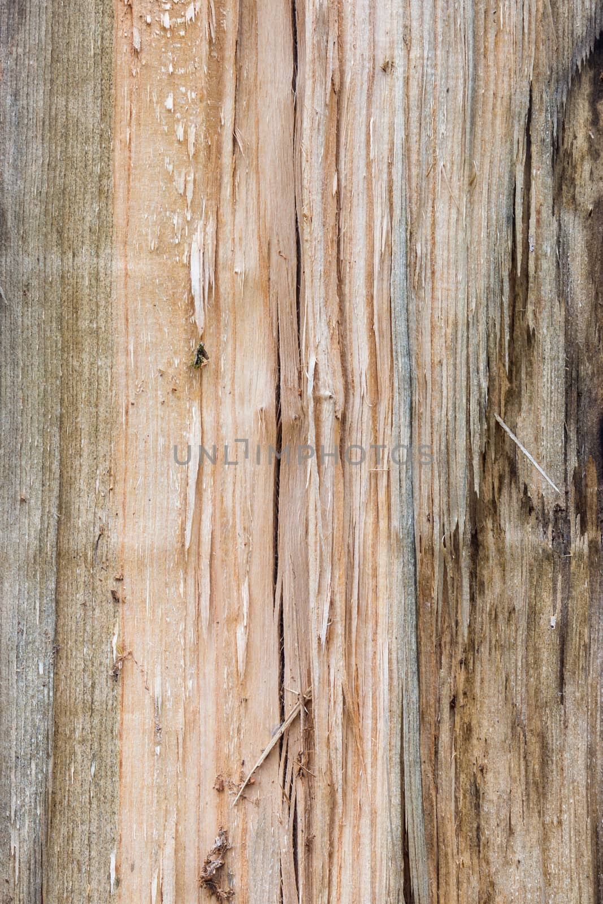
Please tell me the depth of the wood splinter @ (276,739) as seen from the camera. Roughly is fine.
20 centimeters
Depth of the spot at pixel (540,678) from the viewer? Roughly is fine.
21 centimeters
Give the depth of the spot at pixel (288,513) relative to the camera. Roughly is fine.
21 centimeters
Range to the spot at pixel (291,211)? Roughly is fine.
20 centimeters
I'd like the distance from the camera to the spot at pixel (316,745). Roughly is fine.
20 centimeters
